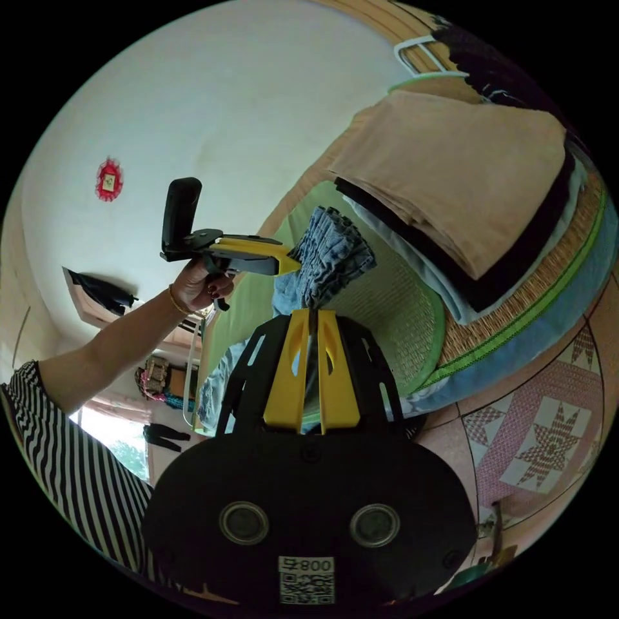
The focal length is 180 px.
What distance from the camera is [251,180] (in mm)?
841

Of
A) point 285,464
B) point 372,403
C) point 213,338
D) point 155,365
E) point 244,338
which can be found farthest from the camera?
point 155,365

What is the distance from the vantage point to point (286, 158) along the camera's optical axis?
0.78 meters

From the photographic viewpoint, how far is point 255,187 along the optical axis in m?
0.88

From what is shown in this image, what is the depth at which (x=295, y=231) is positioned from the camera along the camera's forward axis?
669mm

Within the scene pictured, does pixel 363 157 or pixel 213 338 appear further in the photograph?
pixel 213 338

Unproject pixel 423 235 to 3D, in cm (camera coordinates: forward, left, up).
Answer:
(20.7, -15.3, 11.0)

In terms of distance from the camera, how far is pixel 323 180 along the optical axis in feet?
2.15

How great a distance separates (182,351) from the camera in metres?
2.28

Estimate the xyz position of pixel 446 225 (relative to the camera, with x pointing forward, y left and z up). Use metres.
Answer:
(0.152, -0.149, 0.099)

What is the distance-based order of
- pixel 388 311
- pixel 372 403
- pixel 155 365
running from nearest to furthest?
pixel 372 403 → pixel 388 311 → pixel 155 365

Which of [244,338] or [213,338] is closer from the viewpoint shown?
[244,338]

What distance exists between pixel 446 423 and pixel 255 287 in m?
1.04

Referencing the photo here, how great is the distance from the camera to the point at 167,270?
1.09m

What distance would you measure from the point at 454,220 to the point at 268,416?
24.1 cm

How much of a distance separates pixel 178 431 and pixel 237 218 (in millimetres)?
3611

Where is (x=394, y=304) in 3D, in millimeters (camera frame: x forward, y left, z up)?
(283, -138, 19)

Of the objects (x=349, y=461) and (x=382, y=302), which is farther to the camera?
(x=382, y=302)

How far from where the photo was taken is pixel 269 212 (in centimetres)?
104.0

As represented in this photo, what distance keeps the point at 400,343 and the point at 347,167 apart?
0.35 metres

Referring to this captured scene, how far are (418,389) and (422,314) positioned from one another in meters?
0.11

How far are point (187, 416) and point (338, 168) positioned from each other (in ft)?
5.52

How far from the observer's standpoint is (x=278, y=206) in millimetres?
981
